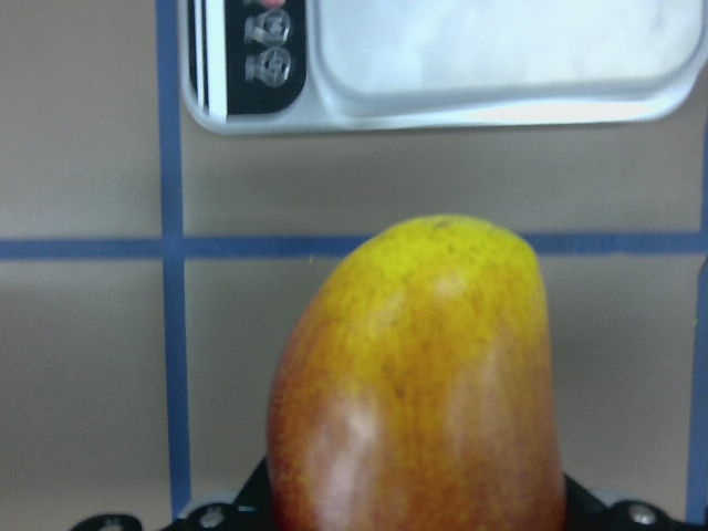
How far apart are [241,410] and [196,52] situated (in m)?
0.157

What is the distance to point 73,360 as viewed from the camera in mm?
241

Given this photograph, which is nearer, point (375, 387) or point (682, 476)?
point (375, 387)

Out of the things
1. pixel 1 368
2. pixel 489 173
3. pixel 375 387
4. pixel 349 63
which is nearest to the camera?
pixel 375 387

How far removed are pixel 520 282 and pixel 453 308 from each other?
0.022 meters

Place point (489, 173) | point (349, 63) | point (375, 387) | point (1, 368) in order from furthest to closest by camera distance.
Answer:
point (1, 368), point (489, 173), point (349, 63), point (375, 387)

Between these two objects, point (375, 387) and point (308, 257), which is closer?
point (375, 387)

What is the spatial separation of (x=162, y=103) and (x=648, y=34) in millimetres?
199

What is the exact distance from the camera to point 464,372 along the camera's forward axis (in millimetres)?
98

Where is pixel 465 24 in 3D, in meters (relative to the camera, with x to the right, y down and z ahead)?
(0.039, -0.088, 0.186)

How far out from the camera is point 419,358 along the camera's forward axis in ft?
0.320

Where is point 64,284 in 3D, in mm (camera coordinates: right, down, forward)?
(-137, 8, 240)

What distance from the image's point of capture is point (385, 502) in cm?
9.5

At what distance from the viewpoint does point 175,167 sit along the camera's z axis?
0.763 ft

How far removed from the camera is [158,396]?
240 millimetres

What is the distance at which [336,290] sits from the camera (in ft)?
0.360

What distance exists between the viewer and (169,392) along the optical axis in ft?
0.786

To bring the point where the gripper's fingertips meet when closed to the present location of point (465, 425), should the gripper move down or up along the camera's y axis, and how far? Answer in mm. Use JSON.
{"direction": "up", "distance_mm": 28}

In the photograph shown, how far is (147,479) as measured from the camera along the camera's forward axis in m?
0.243

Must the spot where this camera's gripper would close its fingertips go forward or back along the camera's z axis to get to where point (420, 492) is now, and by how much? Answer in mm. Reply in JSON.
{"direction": "back", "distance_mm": 66}

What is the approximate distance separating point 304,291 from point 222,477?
0.316 ft

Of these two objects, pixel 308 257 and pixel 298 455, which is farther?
pixel 308 257

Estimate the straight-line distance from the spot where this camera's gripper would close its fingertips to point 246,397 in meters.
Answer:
0.100

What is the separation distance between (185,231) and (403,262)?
0.157m

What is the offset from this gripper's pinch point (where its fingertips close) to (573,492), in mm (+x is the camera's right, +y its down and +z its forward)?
(35, -8, -49)

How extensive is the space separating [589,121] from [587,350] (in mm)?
99

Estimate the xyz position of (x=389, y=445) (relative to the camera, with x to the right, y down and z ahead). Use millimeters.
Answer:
(6, 32, 94)
